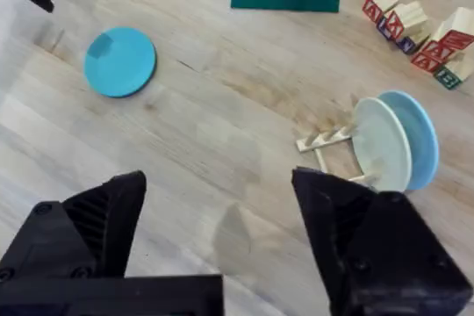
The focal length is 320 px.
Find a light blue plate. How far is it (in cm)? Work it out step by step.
Position in the image: (417, 124)
Edges: (399, 91), (428, 183)
Size in pixels = sqrt((428 - 399)**2 + (183 - 91)**2) = 96 px
Real size ~ 9.9 cm
Distance = focal length * real size / size in pixels = 320 * 9.9 / 96 = 33.0 cm
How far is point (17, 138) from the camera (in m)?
0.502
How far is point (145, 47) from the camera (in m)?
0.494
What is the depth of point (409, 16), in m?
0.394
